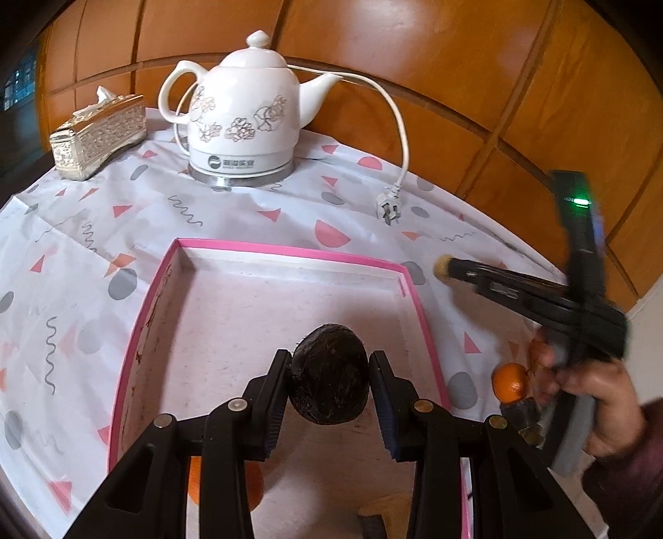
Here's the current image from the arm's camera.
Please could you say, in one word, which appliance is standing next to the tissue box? Kettle
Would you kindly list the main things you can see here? I can see a floral kettle, an ornate tissue box, a pink-edged tray, a dark round object held in a gripper, orange fruits, a patterned cloth and a hand holding another gripper.
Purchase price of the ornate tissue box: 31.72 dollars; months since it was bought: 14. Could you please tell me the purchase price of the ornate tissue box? 31.72 dollars
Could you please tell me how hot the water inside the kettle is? I can't tell the water's temperature from this photo.
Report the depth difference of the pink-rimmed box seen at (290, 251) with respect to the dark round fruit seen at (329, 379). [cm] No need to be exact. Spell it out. nine centimetres
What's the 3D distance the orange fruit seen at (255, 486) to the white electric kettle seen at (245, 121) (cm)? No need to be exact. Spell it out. thirty centimetres
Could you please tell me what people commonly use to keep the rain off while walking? An umbrella
